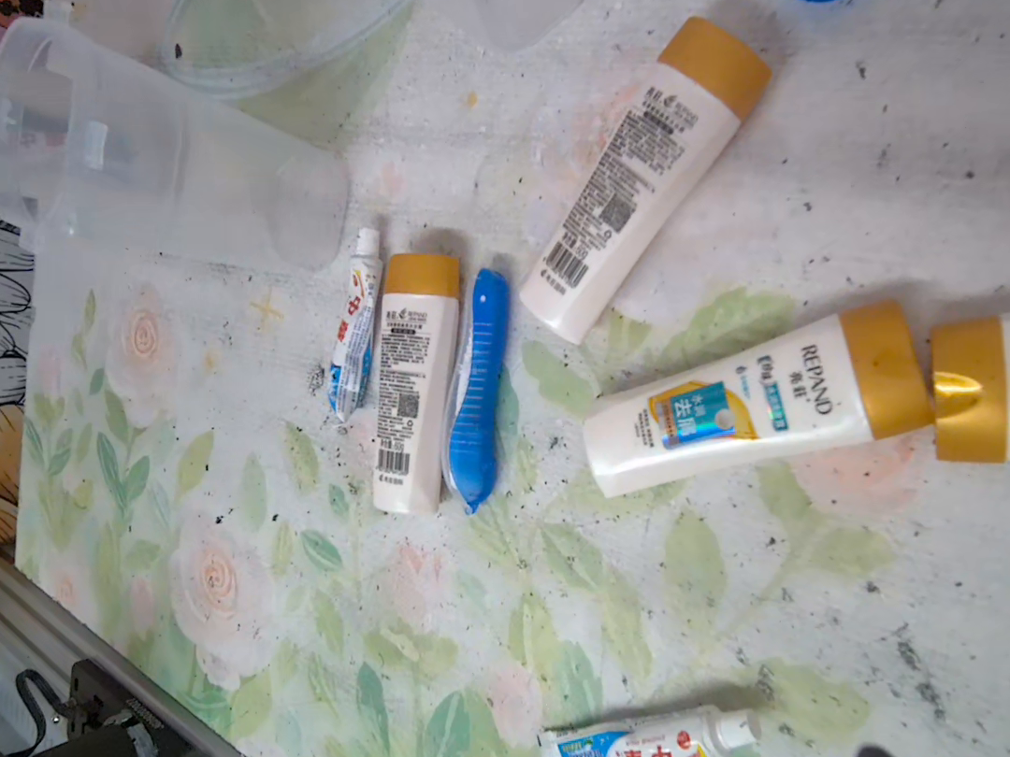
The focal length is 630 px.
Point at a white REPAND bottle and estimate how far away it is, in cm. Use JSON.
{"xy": [705, 79], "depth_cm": 23.0}
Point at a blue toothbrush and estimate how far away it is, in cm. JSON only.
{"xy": [486, 317], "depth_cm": 29.4}
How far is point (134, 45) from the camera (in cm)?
45.5
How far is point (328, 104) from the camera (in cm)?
35.9
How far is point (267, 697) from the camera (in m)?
0.404
